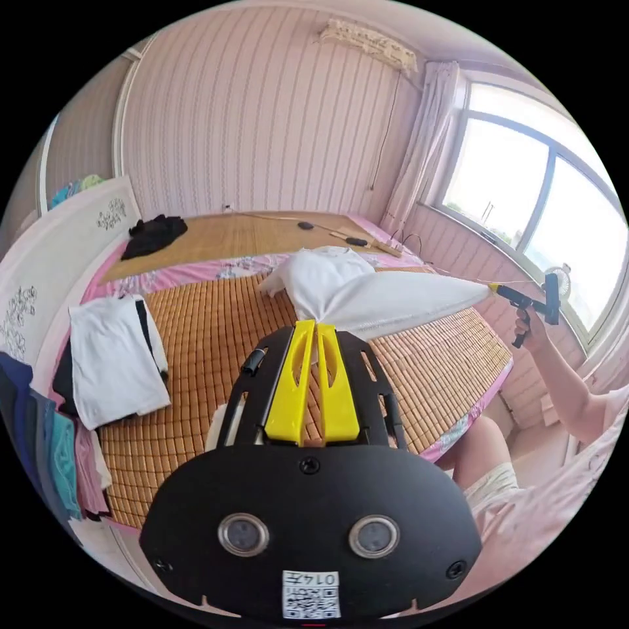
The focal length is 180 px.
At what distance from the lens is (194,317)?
1.752 ft

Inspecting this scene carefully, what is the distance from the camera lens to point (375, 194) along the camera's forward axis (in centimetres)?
167.1

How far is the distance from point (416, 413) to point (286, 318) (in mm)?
486

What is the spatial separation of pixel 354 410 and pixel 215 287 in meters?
0.732

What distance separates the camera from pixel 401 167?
4.728ft

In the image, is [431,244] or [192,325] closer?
[192,325]

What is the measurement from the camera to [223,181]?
3.738ft

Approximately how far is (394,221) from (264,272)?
1.677m

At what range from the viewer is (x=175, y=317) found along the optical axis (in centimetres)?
51.7

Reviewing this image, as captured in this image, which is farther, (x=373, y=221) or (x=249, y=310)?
(x=373, y=221)

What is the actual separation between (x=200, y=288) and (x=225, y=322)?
231mm

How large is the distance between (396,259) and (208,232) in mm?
1293

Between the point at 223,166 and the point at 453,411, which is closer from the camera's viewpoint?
the point at 453,411

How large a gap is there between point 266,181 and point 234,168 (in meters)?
0.307

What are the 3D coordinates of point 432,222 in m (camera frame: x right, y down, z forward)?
(1.174, -0.988, 1.486)

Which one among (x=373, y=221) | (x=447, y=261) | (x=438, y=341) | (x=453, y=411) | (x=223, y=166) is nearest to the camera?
(x=453, y=411)

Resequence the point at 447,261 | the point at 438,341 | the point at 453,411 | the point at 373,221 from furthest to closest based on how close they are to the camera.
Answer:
1. the point at 373,221
2. the point at 447,261
3. the point at 438,341
4. the point at 453,411

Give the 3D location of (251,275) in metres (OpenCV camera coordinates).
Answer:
(-0.277, -0.192, 0.745)

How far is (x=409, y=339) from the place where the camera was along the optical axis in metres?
0.621

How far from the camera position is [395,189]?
1596 mm

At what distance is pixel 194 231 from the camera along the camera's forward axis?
41.50 inches

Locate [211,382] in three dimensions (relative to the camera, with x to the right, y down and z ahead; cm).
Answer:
(-26.0, 15.5, 40.2)

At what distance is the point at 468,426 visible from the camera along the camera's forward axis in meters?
0.417
